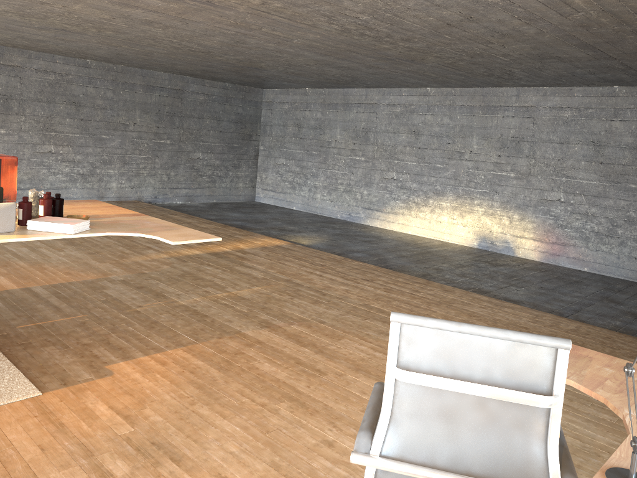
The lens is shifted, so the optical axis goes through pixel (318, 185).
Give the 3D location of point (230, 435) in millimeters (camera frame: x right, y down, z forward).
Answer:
(-422, 1200, 2633)

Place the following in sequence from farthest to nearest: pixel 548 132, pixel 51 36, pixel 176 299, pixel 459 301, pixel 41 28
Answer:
1. pixel 548 132
2. pixel 51 36
3. pixel 41 28
4. pixel 459 301
5. pixel 176 299

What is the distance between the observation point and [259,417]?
283 cm

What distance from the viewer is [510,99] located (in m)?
8.55

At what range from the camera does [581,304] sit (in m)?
5.96

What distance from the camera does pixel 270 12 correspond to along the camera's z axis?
188 inches

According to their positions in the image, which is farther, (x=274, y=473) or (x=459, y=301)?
(x=459, y=301)

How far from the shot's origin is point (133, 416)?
273 cm

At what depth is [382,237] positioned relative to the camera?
922 centimetres

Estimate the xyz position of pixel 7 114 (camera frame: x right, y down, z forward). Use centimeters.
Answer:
(-501, -115, 885)

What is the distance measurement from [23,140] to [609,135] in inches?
355

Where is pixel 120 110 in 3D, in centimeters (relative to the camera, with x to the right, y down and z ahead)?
(-367, -140, 1021)

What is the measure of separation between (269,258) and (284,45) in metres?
2.52

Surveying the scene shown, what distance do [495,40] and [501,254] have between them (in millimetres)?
4383

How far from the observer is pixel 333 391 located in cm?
320

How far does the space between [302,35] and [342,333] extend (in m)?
3.12

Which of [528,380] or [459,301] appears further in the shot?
[459,301]

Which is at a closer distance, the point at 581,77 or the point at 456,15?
the point at 456,15

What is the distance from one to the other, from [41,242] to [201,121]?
5544 mm

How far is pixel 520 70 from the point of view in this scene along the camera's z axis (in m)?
6.81

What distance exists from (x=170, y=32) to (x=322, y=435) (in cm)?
489

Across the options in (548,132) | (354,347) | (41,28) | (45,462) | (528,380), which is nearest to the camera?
(528,380)

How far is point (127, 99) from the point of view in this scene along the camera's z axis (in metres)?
10.3
